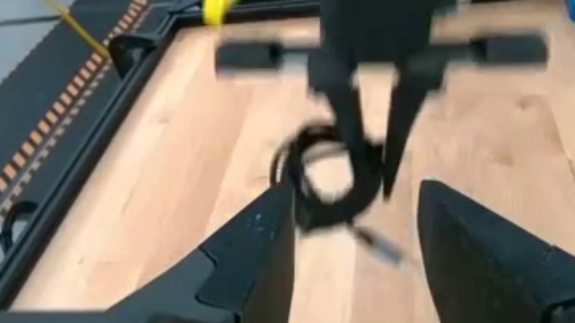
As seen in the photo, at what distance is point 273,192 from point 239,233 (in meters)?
0.020

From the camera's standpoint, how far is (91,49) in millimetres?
2584

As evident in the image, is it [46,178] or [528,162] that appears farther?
[46,178]

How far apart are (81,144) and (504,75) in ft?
1.574

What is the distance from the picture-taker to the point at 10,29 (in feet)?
9.746

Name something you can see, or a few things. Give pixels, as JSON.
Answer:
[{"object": "coil", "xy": [323, 178]}]

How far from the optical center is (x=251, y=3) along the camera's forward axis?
774 mm

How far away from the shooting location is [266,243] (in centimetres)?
7.8

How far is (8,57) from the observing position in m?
2.717

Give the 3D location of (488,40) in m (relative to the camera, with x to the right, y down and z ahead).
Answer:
(0.106, -0.064, 0.261)

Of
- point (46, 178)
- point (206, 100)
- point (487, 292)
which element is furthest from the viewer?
point (46, 178)

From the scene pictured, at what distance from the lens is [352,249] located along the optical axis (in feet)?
1.431

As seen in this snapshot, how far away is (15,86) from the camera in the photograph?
8.095 feet

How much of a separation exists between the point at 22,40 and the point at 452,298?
3.188 meters

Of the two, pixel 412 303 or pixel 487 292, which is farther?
pixel 412 303

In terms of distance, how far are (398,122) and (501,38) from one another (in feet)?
0.232

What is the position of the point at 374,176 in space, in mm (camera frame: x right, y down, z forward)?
(51, 8, 299)

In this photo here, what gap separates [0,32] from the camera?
9.770 ft
